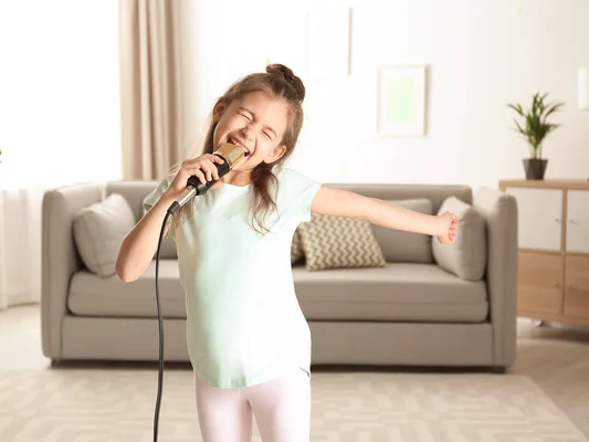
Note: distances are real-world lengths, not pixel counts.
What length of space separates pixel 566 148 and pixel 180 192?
14.2 feet

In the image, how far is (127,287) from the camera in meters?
3.73

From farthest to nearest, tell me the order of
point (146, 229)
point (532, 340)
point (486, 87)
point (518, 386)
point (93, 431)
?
point (486, 87)
point (532, 340)
point (518, 386)
point (93, 431)
point (146, 229)

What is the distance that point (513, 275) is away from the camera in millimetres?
3757

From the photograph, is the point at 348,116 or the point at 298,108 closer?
the point at 298,108

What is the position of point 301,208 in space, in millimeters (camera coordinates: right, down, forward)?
(11, -21, 1455)

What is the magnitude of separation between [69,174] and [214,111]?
164 inches

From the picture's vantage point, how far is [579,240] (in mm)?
4512

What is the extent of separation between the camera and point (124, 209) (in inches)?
164

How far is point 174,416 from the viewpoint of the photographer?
3.17 metres

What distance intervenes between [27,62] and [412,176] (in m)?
2.46

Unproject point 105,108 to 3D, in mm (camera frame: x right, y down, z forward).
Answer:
(-1216, -722, 5634)

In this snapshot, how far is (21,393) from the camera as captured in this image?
11.2 ft

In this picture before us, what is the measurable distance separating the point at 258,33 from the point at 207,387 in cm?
465

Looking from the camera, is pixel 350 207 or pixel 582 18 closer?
pixel 350 207

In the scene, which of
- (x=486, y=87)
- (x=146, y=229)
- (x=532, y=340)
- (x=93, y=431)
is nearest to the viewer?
(x=146, y=229)

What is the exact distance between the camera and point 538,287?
4636 millimetres

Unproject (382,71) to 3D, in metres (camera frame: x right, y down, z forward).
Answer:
(0.56, -0.95, 5.56)

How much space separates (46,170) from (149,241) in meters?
4.23

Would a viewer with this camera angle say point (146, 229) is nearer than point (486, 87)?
Yes

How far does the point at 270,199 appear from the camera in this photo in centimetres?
140

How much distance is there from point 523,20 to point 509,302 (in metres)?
2.25

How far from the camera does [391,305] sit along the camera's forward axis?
147 inches
